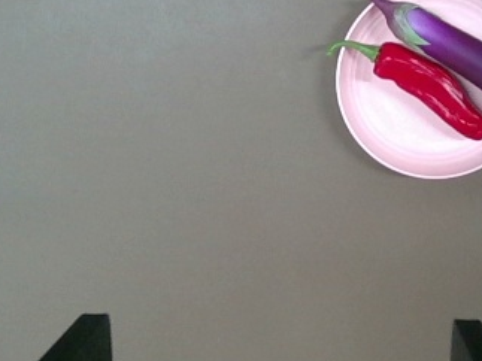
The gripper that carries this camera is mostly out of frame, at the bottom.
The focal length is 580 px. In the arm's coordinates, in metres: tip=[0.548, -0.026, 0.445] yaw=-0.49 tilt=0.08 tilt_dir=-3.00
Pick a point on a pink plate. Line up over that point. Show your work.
Pink plate: pixel (388, 121)
Going straight down, the gripper lands at: (336, 136)
Error right in the picture ~ 0.054 m
Error up in the picture ~ 0.015 m
Picture right, in the arm's axes = (cos(yaw), sin(yaw)) = (cos(-0.49), sin(-0.49)) = (0.882, -0.471)
Picture up, in the arm's axes = (-sin(yaw), cos(yaw)) = (0.471, 0.882)
Move = error right * picture right + error up * picture up = 0.054 * (0.882, -0.471) + 0.015 * (0.471, 0.882) = (0.055, -0.012) m
Target = tip + move = (0.548, -0.026) + (0.055, -0.012) = (0.603, -0.038) m
Length of the move = sqrt(0.055**2 + (-0.012)**2) = 0.056 m
Lined up before moving (within 0.02 m)? 0.056 >= 0.02, so no
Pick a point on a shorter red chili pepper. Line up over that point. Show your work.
Shorter red chili pepper: pixel (418, 75)
Going straight down, the gripper lands at: (336, 136)
Error right in the picture ~ 0.081 m
Error up in the picture ~ 0.063 m
Picture right, in the arm's axes = (cos(yaw), sin(yaw)) = (cos(-0.49), sin(-0.49)) = (0.882, -0.471)
Picture up, in the arm's axes = (-sin(yaw), cos(yaw)) = (0.471, 0.882)
Move = error right * picture right + error up * picture up = 0.081 * (0.882, -0.471) + 0.063 * (0.471, 0.882) = (0.101, 0.017) m
Target = tip + move = (0.548, -0.026) + (0.101, 0.017) = (0.649, -0.009) m
Length of the move = sqrt(0.101**2 + 0.017**2) = 0.102 m
Lined up before moving (within 0.02 m)? 0.102 >= 0.02, so no
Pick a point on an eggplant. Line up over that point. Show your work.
Eggplant: pixel (418, 27)
Going straight down, the gripper lands at: (336, 136)
Error right in the picture ~ 0.079 m
Error up in the picture ~ 0.108 m
Picture right, in the arm's axes = (cos(yaw), sin(yaw)) = (cos(-0.49), sin(-0.49)) = (0.882, -0.471)
Picture up, in the arm's axes = (-sin(yaw), cos(yaw)) = (0.471, 0.882)
Move = error right * picture right + error up * picture up = 0.079 * (0.882, -0.471) + 0.108 * (0.471, 0.882) = (0.121, 0.058) m
Target = tip + move = (0.548, -0.026) + (0.121, 0.058) = (0.669, 0.032) m
Length of the move = sqrt(0.121**2 + 0.058**2) = 0.134 m
Lined up before moving (within 0.02 m)? 0.134 >= 0.02, so no
